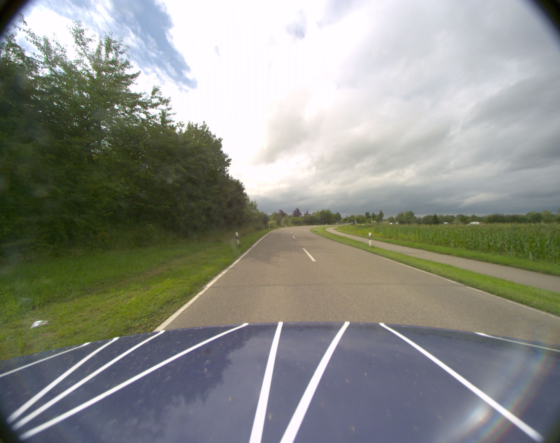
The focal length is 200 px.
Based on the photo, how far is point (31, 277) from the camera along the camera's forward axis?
5827 mm

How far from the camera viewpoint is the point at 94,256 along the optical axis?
355 inches

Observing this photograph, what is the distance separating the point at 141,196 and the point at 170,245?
3580 mm

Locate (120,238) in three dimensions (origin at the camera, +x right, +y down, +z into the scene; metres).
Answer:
(-9.24, 0.86, 11.32)

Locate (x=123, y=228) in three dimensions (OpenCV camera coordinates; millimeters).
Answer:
(-10035, 282, 12546)

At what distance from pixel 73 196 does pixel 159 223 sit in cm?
569

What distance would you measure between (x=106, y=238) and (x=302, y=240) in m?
14.0

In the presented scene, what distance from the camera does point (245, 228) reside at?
3106 cm

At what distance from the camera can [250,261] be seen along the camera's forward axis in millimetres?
8584

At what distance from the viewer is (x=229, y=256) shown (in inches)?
384

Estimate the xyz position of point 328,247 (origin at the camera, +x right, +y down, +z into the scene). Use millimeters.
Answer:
(3304, 1654, 13832)

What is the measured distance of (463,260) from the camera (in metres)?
10.9

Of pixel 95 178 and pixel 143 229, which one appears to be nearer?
pixel 95 178

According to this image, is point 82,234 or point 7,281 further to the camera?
point 82,234

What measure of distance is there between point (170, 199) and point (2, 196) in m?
7.68

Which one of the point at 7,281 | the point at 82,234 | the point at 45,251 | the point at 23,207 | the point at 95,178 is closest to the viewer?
the point at 7,281

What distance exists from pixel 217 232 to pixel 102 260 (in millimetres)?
11268

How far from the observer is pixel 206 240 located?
54.4 ft

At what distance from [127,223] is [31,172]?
16.4 ft

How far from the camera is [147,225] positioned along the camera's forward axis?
45.1ft

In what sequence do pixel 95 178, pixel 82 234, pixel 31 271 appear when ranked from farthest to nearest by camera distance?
pixel 95 178
pixel 82 234
pixel 31 271

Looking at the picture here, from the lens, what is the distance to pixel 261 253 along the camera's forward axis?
10749 mm
